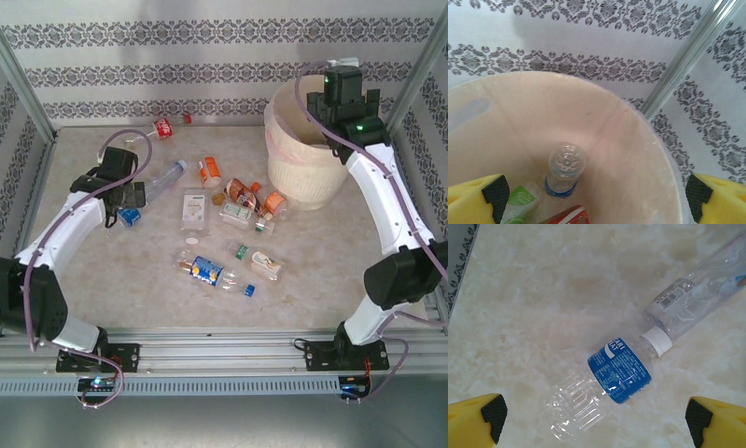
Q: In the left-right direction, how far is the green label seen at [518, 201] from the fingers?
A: Just about 5.8 inches to the left.
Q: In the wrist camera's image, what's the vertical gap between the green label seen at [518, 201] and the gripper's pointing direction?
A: Offset is 8.7 inches down.
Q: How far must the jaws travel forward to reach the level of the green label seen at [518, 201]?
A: Around 6.5 inches forward.
